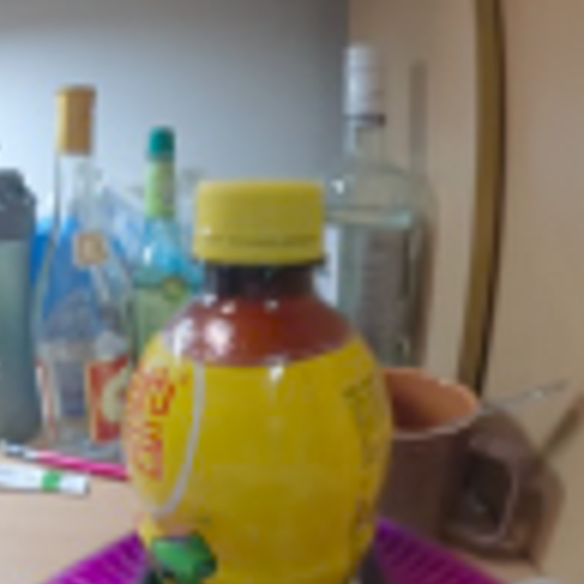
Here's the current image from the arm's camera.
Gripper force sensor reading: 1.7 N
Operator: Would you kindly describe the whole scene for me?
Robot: A small bottle with a yellow cap and yellow label stands in the foreground, with something purple around its base. Behind it are several glass bottles, a brown mug and some pen-like items on a light wooden surface. The background is a plain grey wall with wood-toned panels on the right, and the image is rather blurry.
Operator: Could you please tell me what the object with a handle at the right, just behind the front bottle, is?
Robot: It is a brown mug with an orange-toned inside.
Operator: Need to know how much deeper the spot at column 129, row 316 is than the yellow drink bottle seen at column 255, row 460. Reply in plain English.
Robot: Something like 11.9 inches.
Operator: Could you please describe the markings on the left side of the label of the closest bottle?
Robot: There is red lettering beside a pale curved line on a yellow background.
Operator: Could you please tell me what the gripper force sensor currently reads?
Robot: It reads 1.7 N.
